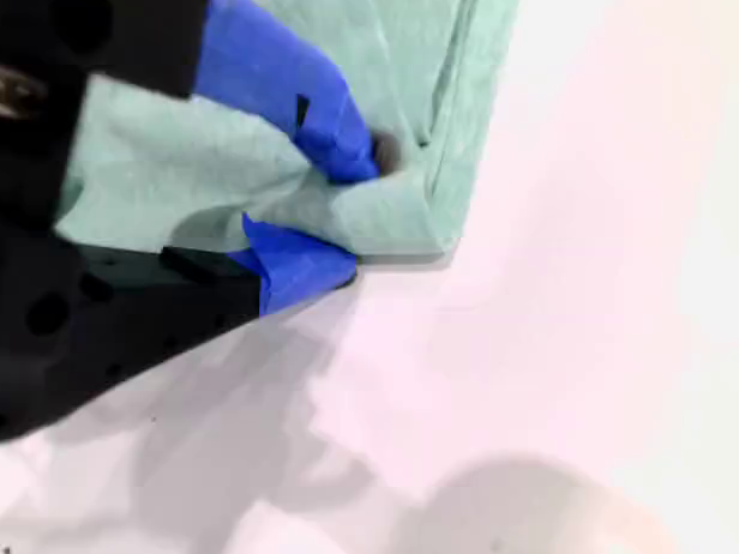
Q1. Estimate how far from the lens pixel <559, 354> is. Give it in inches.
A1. 4.5 in

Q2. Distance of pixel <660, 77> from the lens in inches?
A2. 4.6 in

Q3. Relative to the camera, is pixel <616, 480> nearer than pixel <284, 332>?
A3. yes

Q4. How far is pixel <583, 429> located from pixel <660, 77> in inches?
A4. 3.6 in

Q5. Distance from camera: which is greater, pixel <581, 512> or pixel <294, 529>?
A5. pixel <294, 529>

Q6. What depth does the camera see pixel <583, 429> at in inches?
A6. 4.3 in

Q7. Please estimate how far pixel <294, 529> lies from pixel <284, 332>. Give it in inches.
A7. 2.1 in

